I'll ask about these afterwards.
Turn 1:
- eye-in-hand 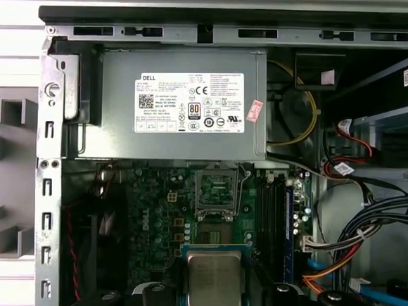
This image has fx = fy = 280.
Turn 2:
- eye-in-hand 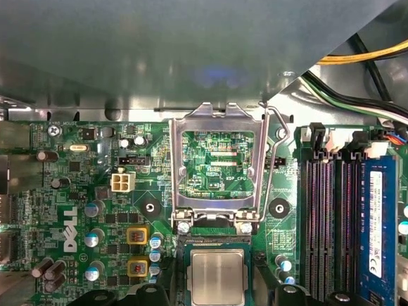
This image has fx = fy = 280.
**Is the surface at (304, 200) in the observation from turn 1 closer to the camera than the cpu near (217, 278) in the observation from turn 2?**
No

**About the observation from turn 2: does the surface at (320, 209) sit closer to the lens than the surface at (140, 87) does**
No

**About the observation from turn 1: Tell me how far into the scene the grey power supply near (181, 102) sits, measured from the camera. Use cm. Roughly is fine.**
20 cm

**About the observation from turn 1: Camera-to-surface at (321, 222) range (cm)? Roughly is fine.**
35 cm

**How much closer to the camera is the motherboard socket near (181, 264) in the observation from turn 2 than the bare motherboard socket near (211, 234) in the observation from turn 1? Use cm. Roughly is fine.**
18 cm

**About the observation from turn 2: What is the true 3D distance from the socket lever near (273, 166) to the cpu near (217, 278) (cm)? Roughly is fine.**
7 cm

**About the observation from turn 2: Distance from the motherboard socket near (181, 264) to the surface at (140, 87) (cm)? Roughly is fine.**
10 cm

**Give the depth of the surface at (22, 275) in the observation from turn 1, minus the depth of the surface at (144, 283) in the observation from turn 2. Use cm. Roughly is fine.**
18 cm

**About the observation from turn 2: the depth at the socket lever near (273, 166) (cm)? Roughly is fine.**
16 cm

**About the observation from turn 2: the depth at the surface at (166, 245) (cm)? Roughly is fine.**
16 cm

